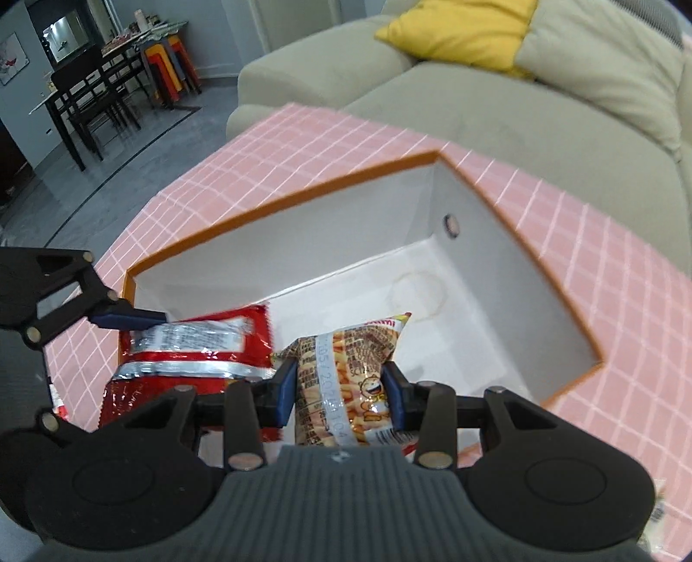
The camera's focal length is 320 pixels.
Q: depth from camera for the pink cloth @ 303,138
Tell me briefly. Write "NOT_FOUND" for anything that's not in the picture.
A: Maybe 49.5 centimeters.
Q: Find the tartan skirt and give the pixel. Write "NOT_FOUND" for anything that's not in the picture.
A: NOT_FOUND
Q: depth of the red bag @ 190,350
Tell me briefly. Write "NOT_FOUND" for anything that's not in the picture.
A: Looks like 16.5 centimeters.
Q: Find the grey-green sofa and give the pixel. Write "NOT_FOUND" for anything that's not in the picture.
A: 476,113
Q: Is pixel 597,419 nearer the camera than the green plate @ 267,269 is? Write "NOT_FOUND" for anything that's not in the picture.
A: NOT_FOUND
